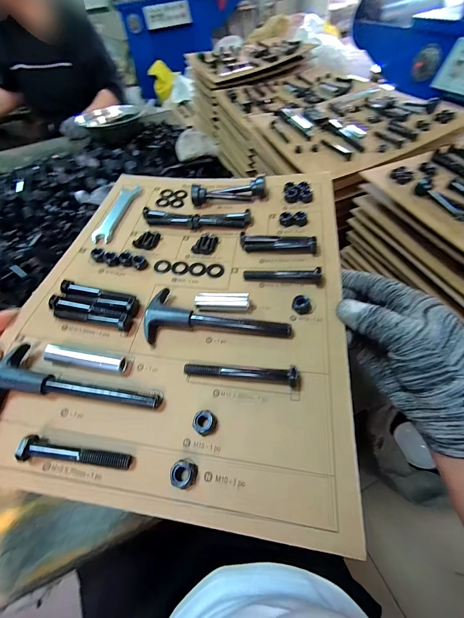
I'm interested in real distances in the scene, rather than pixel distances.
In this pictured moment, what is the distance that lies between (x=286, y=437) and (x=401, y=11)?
1954 millimetres

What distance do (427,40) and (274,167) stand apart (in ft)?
4.263

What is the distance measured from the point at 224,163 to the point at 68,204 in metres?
0.511

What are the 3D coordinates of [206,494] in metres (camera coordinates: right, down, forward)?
(-0.017, 0.124, 0.171)

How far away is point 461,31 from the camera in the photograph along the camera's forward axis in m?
1.116

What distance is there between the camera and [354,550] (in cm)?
14.9

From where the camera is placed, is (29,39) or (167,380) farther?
(29,39)

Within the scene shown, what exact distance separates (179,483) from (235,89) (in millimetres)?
1033

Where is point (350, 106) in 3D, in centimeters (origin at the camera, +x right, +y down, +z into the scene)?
(28.5, -48.7, 61.7)

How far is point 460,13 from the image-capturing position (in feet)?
3.578

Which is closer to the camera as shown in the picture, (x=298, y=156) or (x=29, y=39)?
(x=298, y=156)

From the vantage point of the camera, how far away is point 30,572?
1.126 ft

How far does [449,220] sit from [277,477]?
39.6cm

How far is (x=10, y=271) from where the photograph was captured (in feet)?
1.695

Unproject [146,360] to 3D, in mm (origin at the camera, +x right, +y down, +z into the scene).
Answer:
(-76, 46, 228)

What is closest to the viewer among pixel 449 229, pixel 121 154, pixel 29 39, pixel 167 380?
pixel 167 380

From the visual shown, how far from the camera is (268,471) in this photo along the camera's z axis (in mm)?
176

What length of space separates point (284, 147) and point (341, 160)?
11.9cm

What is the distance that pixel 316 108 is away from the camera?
629 millimetres

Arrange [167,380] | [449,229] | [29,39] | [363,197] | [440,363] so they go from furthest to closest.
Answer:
[29,39] > [363,197] > [449,229] > [167,380] > [440,363]

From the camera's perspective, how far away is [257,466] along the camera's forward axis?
0.178 metres

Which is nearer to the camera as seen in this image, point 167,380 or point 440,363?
point 440,363

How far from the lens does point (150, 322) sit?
9.18 inches
